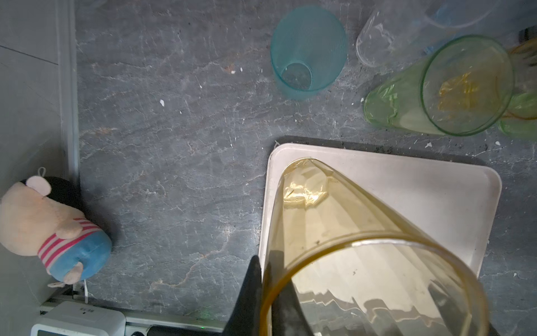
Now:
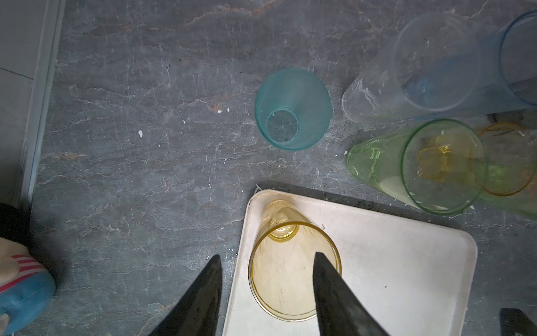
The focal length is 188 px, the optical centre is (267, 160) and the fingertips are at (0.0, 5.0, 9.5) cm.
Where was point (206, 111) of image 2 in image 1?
[220, 73]
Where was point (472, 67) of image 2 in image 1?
out of view
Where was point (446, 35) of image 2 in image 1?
out of view
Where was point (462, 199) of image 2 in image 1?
[487, 118]
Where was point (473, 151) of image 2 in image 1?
[499, 69]
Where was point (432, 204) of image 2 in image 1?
[455, 128]
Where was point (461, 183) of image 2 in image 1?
[485, 106]
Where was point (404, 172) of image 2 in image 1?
[424, 99]
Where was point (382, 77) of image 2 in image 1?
[400, 3]
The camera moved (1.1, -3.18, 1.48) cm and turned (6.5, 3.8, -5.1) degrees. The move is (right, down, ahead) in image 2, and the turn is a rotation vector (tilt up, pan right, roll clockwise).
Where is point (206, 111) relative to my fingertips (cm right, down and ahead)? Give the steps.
Same point in image 1: (220, 73)
Lens distortion: small, but non-square pixels can throw off triangulation
Depth ~ 30.2 cm
Right of the camera ~ -9.9 cm
Down from the camera ~ -7.5 cm
From the fingertips = (right, down, depth) - fingertips = (-9.9, -7.5, 30.2) - (0.0, 5.0, 9.5) = (-9.9, -12.5, 20.7) cm
Would closing now pinch that exact spot? no
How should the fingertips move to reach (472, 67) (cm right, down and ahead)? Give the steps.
Same point in image 1: out of view, so can't triangulate
Depth ~ 18.0 cm
Right of the camera ~ 19.6 cm
Down from the camera ~ -8.4 cm
From the fingertips = (right, down, depth) - fingertips = (19.6, -8.4, 18.0) - (0.0, 5.0, 9.5) = (19.6, -13.4, 8.5) cm
Would closing now pinch that exact spot? no
